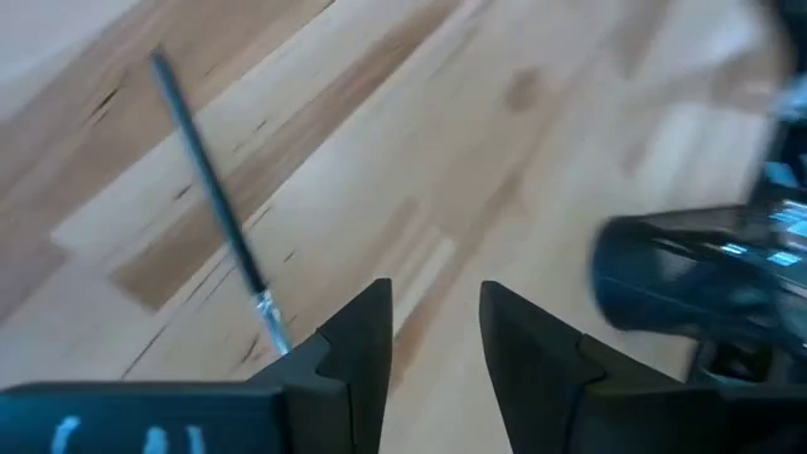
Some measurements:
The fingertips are 91 mm off the table.
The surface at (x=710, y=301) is 70 mm above the table.
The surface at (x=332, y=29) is 0 mm above the table.
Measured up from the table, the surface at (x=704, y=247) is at 69 mm.
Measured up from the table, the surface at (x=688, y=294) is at 59 mm.
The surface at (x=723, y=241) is 78 mm above the table.
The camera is 183 mm above the table.
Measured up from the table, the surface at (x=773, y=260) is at 97 mm.
